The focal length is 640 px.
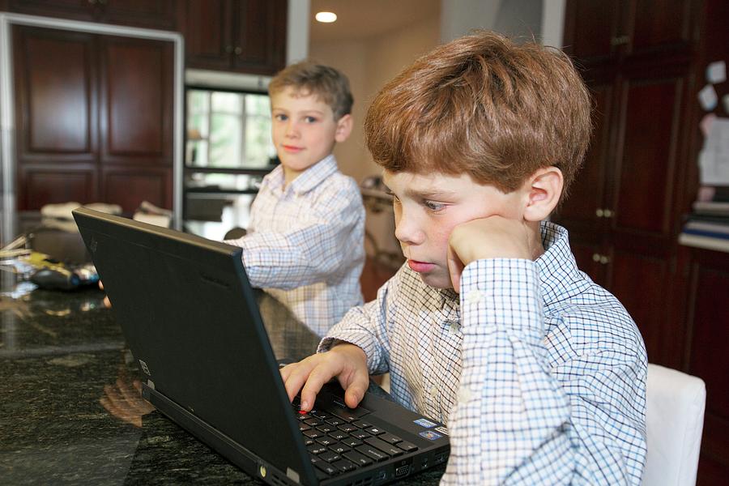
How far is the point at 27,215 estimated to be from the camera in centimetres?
271

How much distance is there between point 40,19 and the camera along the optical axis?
349cm

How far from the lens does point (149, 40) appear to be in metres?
3.75

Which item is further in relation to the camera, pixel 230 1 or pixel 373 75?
pixel 373 75

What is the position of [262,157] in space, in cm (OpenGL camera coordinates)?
(-64, 53, -403)

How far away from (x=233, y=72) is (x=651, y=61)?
237cm

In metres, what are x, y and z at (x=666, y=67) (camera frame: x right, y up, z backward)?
(1.30, 0.75, -2.77)

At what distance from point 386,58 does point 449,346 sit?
25.8 ft

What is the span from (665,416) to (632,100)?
2499 millimetres

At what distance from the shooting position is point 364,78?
8.98 metres

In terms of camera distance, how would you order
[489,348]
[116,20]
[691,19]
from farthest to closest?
1. [116,20]
2. [691,19]
3. [489,348]

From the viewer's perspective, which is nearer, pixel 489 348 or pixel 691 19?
pixel 489 348

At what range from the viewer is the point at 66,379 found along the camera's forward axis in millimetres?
843

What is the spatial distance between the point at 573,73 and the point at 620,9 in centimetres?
264

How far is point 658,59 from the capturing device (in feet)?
9.21

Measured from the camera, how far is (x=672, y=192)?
8.96 feet

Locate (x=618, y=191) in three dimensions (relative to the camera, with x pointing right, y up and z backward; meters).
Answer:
(1.21, 0.24, -3.06)

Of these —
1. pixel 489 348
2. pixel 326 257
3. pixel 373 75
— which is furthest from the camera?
pixel 373 75

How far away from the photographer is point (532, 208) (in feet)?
2.43

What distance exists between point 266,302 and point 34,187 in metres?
2.86

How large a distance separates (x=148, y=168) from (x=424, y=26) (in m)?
4.31

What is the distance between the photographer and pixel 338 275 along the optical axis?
1.59m
